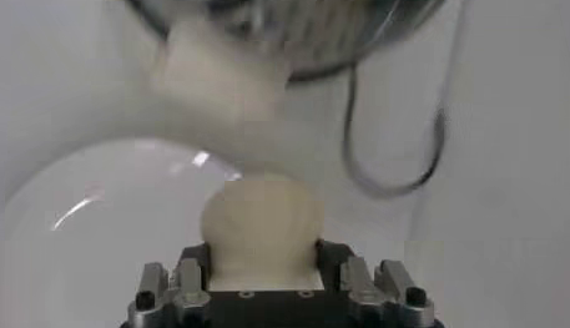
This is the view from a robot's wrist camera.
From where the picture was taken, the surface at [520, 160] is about 17.8 inches away.
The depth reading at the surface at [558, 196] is 15.9 inches.
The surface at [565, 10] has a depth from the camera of 18.2 inches.
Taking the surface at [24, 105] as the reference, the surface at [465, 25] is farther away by 8.1 inches.
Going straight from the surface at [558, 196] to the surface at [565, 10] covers 8.2 inches.
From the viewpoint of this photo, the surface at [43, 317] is 15.3 inches away.
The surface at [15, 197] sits 14.5 inches from the camera.
